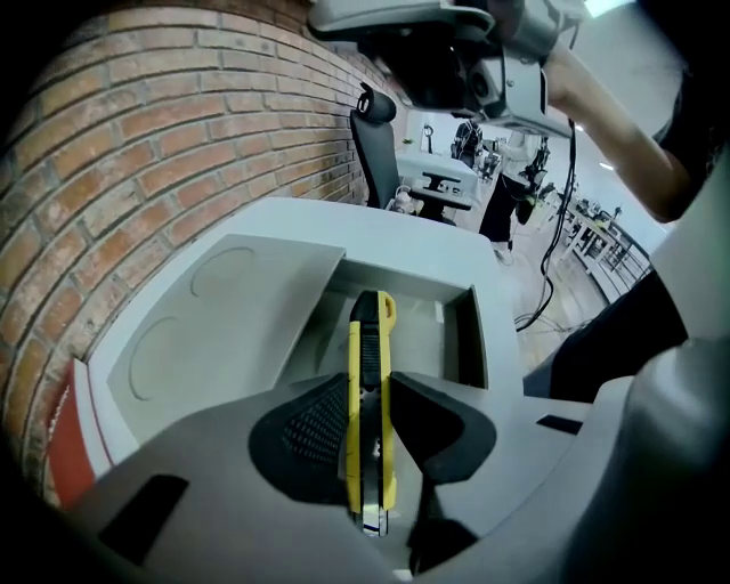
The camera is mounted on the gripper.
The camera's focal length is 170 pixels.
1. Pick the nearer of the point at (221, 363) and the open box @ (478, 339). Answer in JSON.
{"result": "point at (221, 363)"}
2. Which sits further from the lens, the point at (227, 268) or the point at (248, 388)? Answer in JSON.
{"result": "point at (227, 268)"}
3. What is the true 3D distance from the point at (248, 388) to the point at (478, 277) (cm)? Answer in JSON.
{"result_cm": 28.5}
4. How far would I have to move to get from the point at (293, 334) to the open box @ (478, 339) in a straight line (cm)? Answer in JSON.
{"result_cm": 14.4}
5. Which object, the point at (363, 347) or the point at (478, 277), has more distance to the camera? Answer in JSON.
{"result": "point at (478, 277)"}
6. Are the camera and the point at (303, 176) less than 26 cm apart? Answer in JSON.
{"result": false}
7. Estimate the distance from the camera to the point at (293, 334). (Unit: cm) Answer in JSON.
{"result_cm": 10.8}
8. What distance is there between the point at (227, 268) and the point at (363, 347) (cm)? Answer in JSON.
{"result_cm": 15.9}
